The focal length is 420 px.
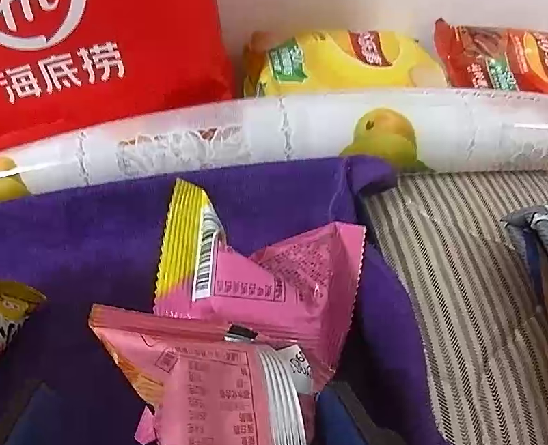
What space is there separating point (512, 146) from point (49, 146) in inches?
12.15

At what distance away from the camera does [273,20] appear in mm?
357

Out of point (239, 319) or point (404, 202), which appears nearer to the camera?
point (239, 319)

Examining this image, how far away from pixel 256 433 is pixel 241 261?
6.7 cm

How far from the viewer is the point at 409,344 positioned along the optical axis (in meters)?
0.166

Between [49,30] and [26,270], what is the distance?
0.520 ft

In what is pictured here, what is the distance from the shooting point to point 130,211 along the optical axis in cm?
24.4

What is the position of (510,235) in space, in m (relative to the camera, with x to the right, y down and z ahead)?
(0.155, 0.003, 0.244)

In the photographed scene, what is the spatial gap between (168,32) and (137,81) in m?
0.042

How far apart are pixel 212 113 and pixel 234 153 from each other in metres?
0.029

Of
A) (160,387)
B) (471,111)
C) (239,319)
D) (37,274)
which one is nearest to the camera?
(160,387)

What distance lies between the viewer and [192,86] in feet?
0.895

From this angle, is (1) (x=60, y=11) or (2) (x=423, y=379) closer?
(2) (x=423, y=379)

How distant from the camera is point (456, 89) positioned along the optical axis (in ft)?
0.867

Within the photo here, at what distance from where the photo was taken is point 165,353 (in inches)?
4.01

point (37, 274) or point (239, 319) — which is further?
point (37, 274)

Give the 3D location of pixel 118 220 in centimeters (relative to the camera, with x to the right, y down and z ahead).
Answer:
(-9.4, -0.3, 24.4)

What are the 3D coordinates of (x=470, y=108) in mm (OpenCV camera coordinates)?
(133, -78, 254)

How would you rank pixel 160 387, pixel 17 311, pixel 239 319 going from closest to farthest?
pixel 160 387 → pixel 239 319 → pixel 17 311

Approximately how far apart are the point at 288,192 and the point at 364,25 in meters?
0.227

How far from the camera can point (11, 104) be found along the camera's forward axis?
258 mm

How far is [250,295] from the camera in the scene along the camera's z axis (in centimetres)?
14.5

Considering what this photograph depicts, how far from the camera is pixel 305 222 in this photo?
0.779 ft
